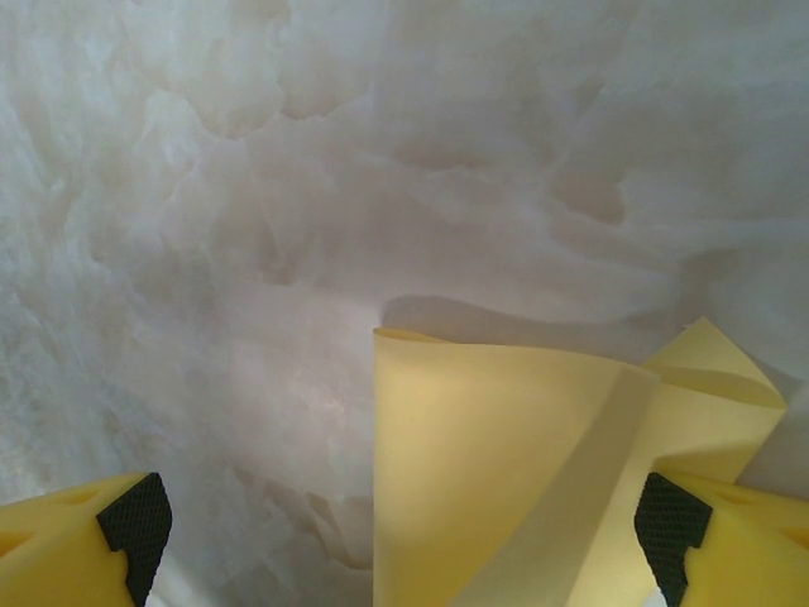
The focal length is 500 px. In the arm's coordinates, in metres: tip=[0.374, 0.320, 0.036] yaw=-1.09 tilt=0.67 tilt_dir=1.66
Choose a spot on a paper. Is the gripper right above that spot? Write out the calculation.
Paper: at (515, 458)
Where the gripper would land: (463, 452)
Gap right in the image: about 0.012 m
Gap up in the image: about 0.002 m
Image right, in the arm's axes = (cos(yaw), sin(yaw)) = (cos(-1.09), sin(-1.09)) = (0.462, -0.887)
Image up, in the arm's axes = (-sin(yaw), cos(yaw)) = (0.887, 0.462)
Move = gap right * image right + gap up * image up = 0.012 * (0.462, -0.887) + 0.002 * (0.887, 0.462) = (0.007, -0.010) m
Target = tip + move = (0.374, 0.320) + (0.007, -0.010) = (0.381, 0.310) m
Distance to move = sqrt(0.007^2 + (-0.010)^2) = 0.012 m
Lined up (within 0.02 m)? 0.012 < 0.02, so yes
